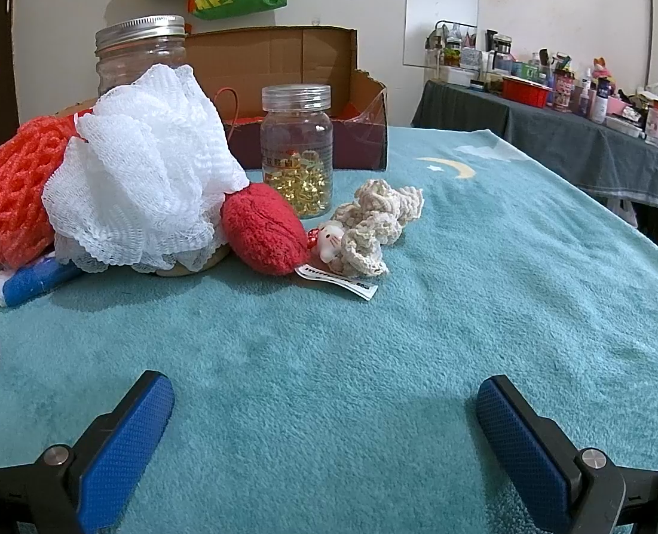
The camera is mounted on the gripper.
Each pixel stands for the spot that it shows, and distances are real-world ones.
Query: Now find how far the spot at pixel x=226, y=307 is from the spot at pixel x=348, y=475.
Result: about 8.5 centimetres
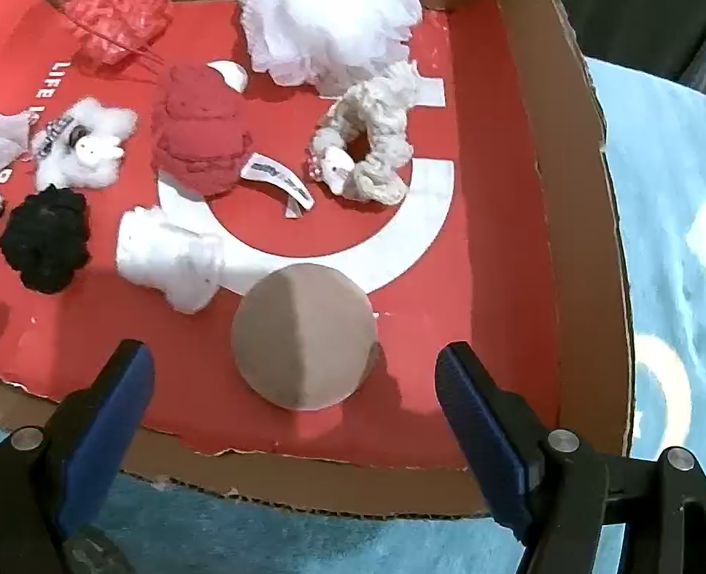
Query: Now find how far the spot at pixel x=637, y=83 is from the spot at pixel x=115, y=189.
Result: about 32.4 centimetres
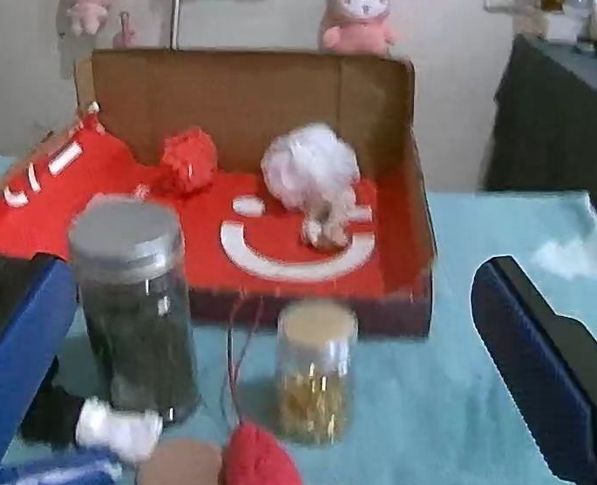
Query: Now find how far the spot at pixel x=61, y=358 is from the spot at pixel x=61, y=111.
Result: about 143.2 centimetres
